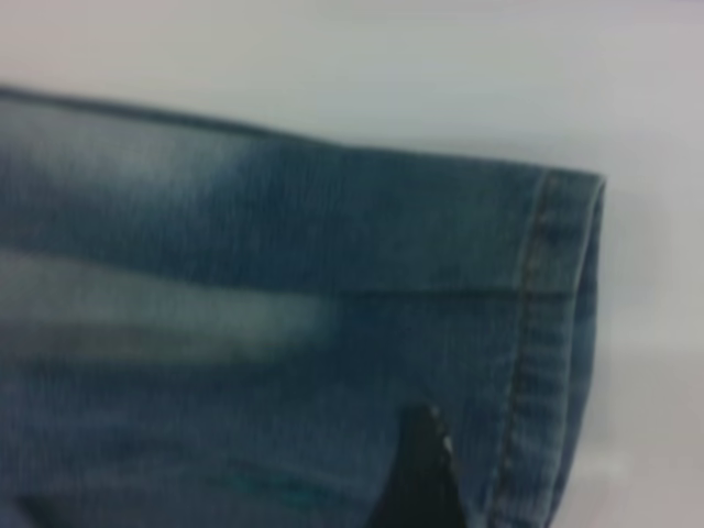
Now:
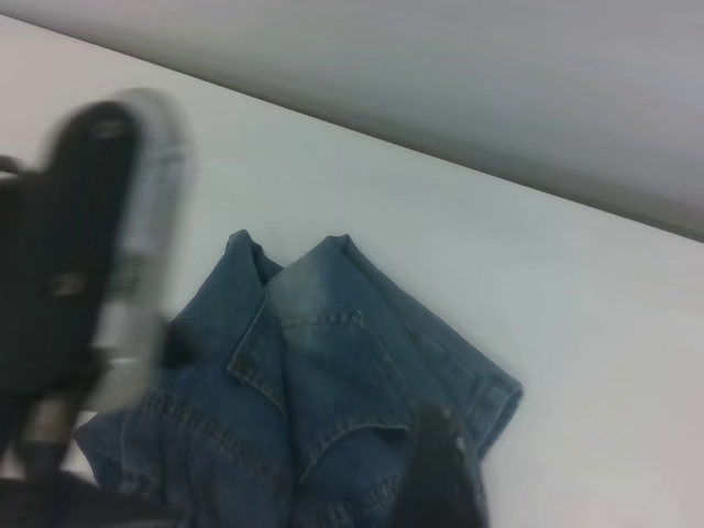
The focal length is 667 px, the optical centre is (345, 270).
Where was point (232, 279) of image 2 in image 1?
out of view
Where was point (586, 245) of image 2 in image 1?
[416, 54]
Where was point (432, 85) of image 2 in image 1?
out of view
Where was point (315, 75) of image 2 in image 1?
out of view
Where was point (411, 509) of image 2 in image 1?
on the gripper
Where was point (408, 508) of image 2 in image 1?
on the gripper
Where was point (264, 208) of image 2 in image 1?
out of view
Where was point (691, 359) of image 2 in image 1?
[630, 196]
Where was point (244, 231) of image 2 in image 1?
out of view
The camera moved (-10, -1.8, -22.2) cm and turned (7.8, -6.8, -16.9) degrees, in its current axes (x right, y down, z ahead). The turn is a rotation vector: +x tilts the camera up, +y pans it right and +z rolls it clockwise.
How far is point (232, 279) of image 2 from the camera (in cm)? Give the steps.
In image 1: out of view, so can't triangulate
Depth by eye: about 53.7 cm
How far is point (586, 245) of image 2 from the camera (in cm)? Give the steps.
In image 1: (416, 54)
Lens distortion: small
With the camera's turn undone = (416, 54) rotated by (-7.8, 6.8, 16.9) degrees = (540, 186)
Shift in y = 186 - 245 = -59 px
Pixels from centre = 186 - 270 = -84 px
Depth = (focal length * move down - pixels from centre * move ahead) / shift = (667 * (-1.8) - (-84) * (-22.2)) / (-59) = (-1200.6 - 1864.8) / (-59) = -3065.4 / (-59) = 52.0 cm
